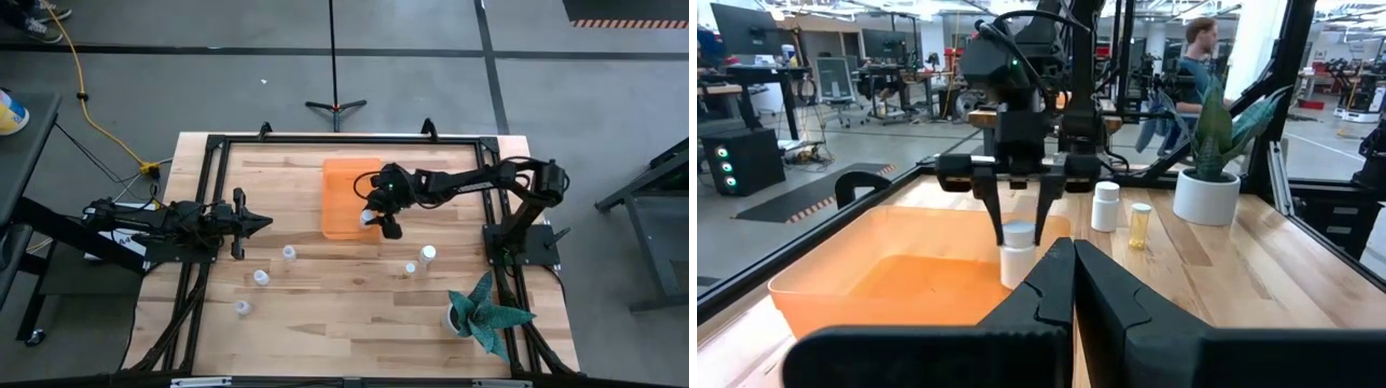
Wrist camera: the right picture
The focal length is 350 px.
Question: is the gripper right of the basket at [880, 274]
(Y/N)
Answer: Y.

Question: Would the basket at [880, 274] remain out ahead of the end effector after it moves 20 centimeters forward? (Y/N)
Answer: Y.

